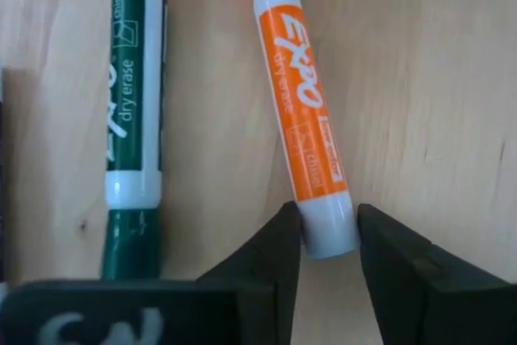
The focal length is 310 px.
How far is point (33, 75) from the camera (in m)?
0.113
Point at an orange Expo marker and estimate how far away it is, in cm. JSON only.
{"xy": [303, 144], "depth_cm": 9.9}
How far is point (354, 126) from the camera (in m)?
0.113
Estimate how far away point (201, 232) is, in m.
0.108
